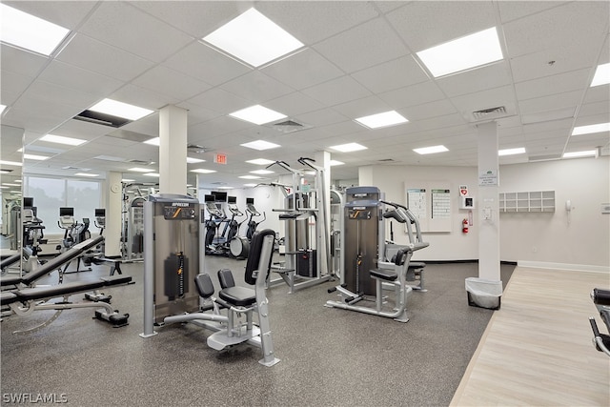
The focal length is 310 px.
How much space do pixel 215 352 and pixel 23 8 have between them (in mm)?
2957

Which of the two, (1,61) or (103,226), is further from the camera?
(103,226)

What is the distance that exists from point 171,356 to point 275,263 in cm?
451

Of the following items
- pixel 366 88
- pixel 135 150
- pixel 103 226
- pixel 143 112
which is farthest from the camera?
pixel 103 226

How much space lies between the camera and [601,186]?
6.88 m

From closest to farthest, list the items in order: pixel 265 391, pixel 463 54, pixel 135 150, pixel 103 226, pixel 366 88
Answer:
pixel 265 391 < pixel 463 54 < pixel 366 88 < pixel 135 150 < pixel 103 226

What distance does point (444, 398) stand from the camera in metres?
2.12

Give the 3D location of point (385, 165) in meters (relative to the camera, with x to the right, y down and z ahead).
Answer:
(2.14, -1.01, 8.20)

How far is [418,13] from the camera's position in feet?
6.90

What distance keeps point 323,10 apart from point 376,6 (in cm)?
34

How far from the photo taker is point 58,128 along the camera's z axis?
4852 millimetres

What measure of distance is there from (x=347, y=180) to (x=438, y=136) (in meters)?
6.00

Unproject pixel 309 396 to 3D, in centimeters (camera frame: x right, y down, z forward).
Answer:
(3, 133, 212)

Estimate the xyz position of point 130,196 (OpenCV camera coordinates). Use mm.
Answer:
(-5860, -224, 10344)

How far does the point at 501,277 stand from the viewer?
247 inches

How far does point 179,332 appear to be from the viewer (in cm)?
327

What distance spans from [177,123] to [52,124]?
89.5 inches

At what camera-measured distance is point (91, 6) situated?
6.68 feet

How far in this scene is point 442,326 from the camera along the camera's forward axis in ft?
11.5

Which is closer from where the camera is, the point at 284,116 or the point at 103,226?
the point at 284,116

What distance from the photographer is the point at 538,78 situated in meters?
3.05

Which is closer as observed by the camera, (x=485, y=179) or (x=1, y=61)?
(x=1, y=61)

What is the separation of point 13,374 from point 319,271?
418 centimetres
